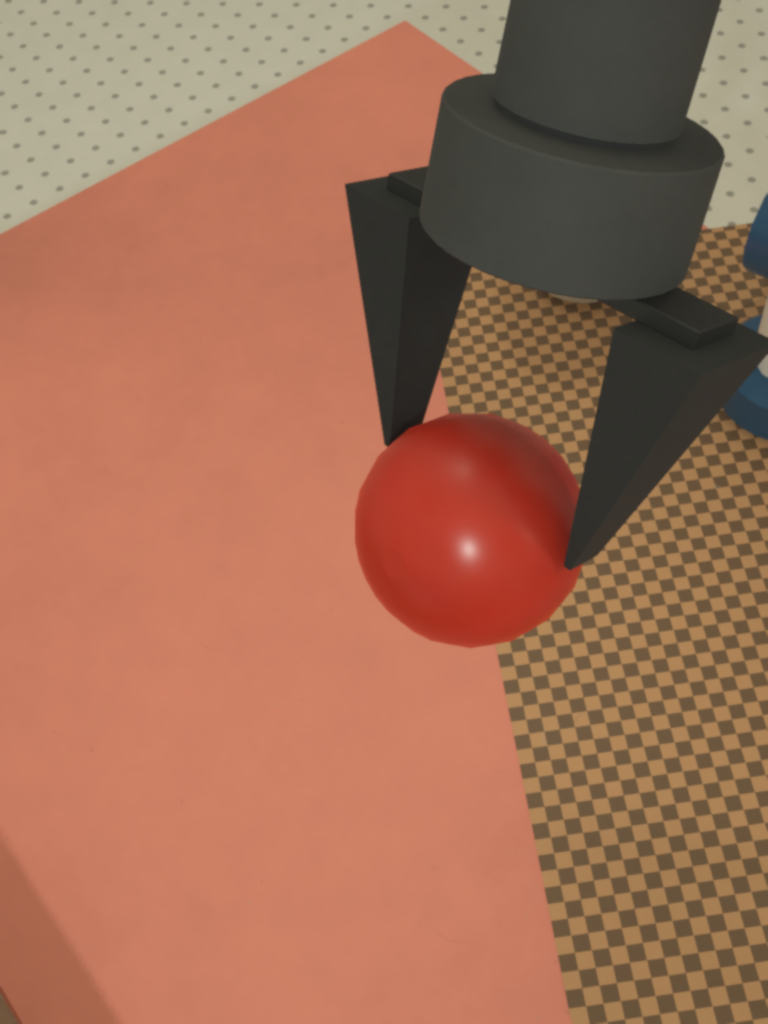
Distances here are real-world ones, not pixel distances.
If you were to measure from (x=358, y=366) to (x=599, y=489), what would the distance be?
47.8 cm

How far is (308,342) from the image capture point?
85.9cm

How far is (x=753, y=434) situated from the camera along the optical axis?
2.574ft

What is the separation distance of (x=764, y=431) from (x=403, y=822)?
0.331m

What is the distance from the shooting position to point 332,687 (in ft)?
2.318

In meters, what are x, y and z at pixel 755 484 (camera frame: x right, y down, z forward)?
(0.226, -0.017, 0.768)

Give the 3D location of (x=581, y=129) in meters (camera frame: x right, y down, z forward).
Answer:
(0.053, -0.102, 0.335)

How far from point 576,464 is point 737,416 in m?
0.105

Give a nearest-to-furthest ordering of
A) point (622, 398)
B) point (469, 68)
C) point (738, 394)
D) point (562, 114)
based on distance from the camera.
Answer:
point (562, 114)
point (622, 398)
point (738, 394)
point (469, 68)

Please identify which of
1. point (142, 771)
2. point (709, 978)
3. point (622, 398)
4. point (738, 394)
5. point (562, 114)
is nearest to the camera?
point (562, 114)

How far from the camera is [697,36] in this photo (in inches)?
12.96

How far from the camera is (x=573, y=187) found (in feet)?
1.083

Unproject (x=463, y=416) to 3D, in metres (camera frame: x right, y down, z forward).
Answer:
(0.027, -0.032, 0.425)

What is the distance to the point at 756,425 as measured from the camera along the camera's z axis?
0.777 m

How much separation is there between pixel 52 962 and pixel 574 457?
0.416 m

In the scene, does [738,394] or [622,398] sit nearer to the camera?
[622,398]

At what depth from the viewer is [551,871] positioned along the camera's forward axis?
638mm

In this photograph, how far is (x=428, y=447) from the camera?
412 mm

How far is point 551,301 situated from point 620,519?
0.491m

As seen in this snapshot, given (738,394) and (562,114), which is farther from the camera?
(738,394)

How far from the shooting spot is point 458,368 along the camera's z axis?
83.7cm

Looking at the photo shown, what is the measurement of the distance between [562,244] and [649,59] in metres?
0.051

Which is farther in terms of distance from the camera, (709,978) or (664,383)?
(709,978)
